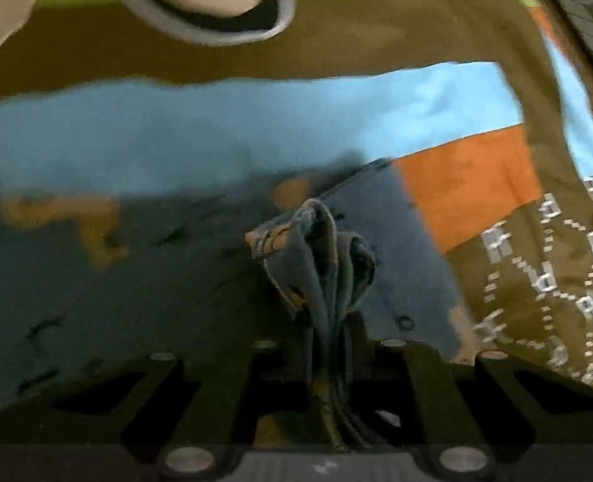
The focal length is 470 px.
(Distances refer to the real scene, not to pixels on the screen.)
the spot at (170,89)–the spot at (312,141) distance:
85 mm
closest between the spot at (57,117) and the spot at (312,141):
The spot at (57,117)
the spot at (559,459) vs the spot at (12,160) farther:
The spot at (12,160)
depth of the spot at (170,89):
218 mm
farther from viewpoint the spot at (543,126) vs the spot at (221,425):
The spot at (543,126)
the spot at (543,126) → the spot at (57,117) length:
403 mm
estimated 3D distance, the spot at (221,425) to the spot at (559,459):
52 mm
